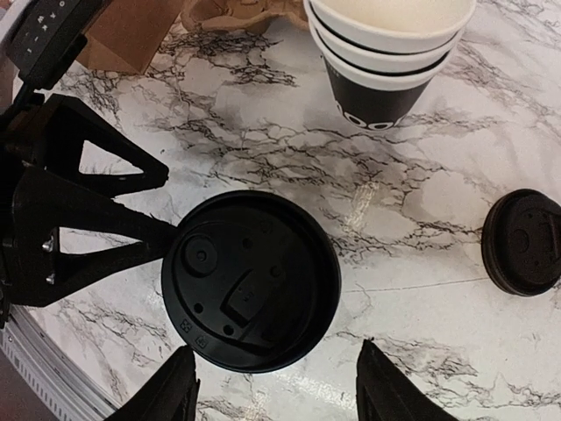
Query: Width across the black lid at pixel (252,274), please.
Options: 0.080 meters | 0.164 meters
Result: 0.080 meters
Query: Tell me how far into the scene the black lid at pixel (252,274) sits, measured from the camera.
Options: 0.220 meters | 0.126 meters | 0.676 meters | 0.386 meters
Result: 0.126 meters
